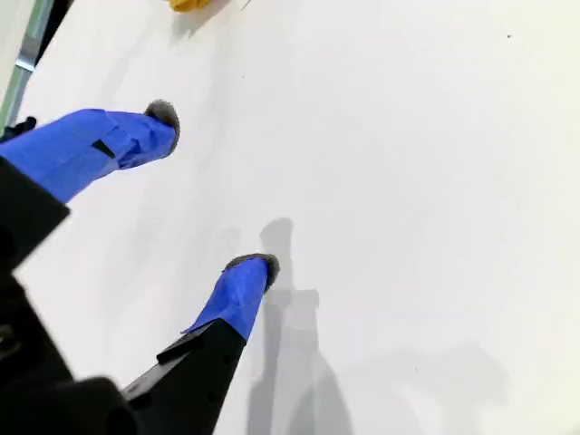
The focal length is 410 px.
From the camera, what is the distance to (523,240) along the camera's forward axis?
117mm

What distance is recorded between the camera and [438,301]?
0.13 metres

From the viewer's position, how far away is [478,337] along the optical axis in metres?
0.12

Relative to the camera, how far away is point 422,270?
13.4 cm

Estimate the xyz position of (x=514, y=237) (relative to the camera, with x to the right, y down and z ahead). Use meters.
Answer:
(0.064, 0.006, 0.119)

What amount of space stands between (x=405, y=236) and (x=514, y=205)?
34mm

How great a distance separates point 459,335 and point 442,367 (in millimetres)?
11

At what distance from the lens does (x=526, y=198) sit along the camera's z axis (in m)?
0.12

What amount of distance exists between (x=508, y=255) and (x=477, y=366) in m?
0.03

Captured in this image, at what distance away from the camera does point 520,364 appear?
11.0 cm

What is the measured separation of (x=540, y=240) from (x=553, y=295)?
0.050 ft

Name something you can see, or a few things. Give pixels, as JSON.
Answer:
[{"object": "towel", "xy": [192, 4]}]

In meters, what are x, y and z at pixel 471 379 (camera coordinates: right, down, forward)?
(0.050, 0.046, 0.116)

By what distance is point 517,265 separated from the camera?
116 mm

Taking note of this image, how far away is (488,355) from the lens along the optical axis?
0.12 metres
